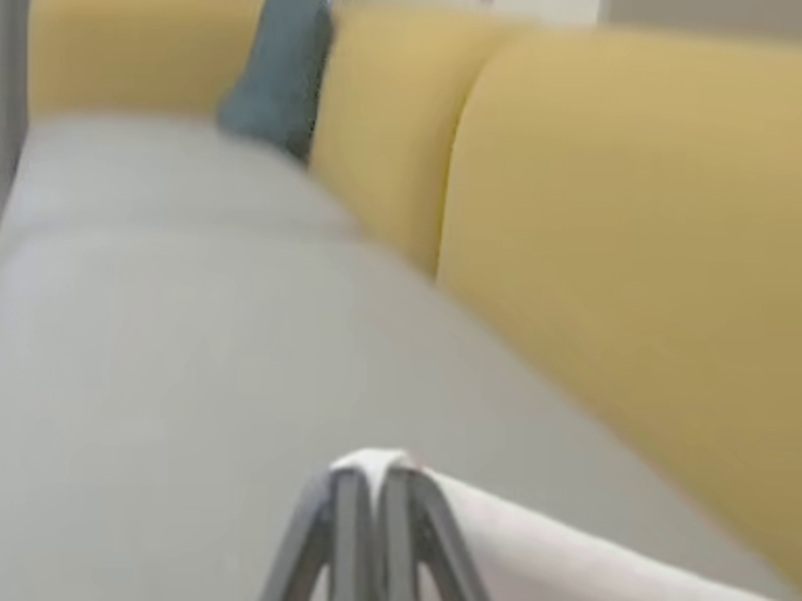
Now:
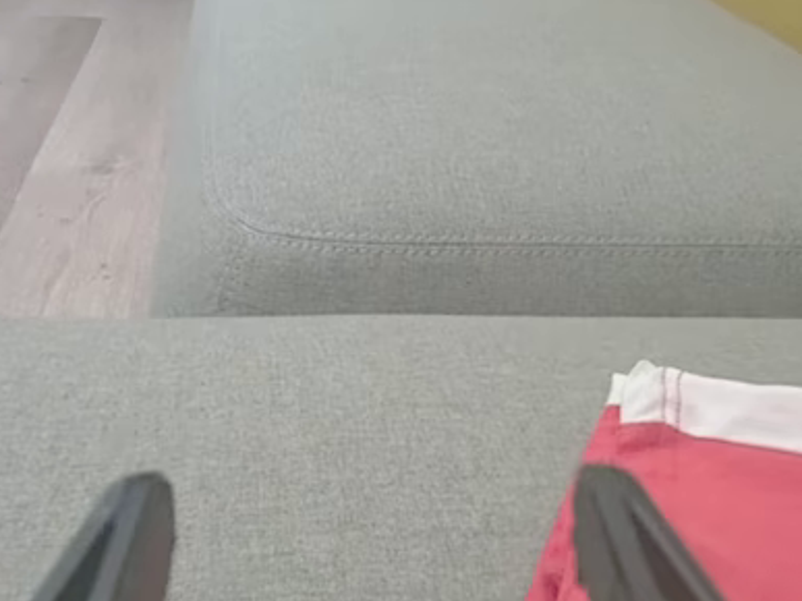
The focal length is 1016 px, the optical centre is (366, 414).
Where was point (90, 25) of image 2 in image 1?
out of view
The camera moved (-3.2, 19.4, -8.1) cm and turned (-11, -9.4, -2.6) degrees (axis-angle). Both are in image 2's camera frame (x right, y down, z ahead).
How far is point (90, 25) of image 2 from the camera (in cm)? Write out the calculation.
In image 1: out of view, so can't triangulate
Estimated depth ≈ 215.3 cm
